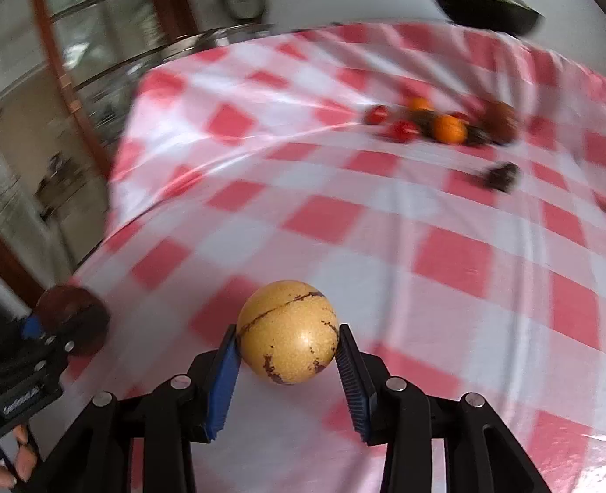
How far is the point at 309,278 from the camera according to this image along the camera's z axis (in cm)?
18.4

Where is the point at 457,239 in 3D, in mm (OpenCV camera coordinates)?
(120, -7, 185)

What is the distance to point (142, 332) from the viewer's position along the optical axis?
173mm

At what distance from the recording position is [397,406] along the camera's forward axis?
0.064m

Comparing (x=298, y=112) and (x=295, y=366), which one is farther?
(x=298, y=112)

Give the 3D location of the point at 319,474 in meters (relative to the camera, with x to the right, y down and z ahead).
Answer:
(0.010, 0.107, 0.094)

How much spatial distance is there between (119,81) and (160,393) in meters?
1.696

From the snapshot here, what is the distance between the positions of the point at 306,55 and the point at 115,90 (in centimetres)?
134.2

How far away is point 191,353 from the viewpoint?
6.10 inches

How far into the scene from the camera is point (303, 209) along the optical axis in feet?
0.799

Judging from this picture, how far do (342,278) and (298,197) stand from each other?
0.111 metres

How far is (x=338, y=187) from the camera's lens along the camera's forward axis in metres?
0.260

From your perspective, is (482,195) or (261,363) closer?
(261,363)

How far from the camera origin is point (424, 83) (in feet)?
1.147

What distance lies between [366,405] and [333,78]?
1.529 ft

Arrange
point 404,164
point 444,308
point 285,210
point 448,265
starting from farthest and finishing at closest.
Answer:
point 404,164
point 285,210
point 448,265
point 444,308

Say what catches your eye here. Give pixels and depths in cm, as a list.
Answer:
- speckled yellow round fruit (288, 330): 9.3 cm

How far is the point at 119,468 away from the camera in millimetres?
38
